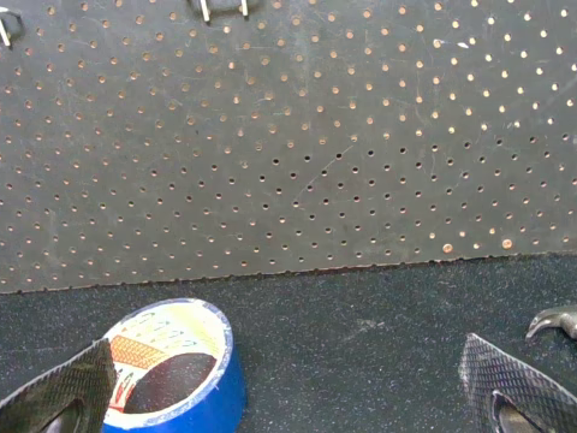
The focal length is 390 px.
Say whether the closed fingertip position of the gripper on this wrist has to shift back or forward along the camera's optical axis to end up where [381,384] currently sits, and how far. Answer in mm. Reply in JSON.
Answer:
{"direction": "forward", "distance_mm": 153}

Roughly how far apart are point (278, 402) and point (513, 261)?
0.236 meters

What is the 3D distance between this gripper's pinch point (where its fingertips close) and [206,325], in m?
0.175

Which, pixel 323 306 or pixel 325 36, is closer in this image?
pixel 325 36

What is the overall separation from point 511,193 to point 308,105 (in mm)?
182

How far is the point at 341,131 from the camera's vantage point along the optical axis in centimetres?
31.0

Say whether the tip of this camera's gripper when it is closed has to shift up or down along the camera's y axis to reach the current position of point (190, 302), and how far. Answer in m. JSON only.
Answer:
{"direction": "down", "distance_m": 0.025}

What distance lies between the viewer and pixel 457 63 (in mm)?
289

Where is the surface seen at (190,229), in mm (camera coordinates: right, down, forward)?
(-86, 11, 347)

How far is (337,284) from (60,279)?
0.853 ft

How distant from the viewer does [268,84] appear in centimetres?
30.0

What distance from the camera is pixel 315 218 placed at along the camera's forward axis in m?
0.338

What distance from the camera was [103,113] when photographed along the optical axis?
1.029ft

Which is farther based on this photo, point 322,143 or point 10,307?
point 10,307

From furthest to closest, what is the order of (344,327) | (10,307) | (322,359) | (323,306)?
(10,307) → (323,306) → (344,327) → (322,359)

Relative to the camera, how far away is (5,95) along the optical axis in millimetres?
313

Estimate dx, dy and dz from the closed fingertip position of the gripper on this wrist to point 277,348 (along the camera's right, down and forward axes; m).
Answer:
(-0.008, 0.065, 0.188)

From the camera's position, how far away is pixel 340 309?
0.314m

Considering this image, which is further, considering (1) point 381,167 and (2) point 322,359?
(1) point 381,167

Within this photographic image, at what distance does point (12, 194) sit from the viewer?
1.122 ft

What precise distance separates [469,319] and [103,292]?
31.4cm

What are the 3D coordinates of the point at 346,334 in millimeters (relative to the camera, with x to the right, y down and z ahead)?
(43, 88, 291)

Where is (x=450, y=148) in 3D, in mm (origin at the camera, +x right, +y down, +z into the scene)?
(128, -54, 312)

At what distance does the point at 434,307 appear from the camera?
306 millimetres

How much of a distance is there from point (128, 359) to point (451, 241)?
0.889ft

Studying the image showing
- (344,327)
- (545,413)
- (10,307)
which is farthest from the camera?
(10,307)

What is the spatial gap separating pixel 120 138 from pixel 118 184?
40 mm
